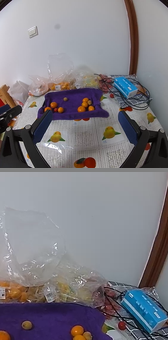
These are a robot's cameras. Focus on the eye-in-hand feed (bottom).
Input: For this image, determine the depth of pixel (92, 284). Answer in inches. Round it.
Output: 17 in
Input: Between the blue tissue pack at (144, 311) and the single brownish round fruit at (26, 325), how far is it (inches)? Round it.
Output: 14 in
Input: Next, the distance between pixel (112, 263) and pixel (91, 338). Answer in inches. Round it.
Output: 15 in
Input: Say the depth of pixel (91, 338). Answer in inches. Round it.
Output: 17 in
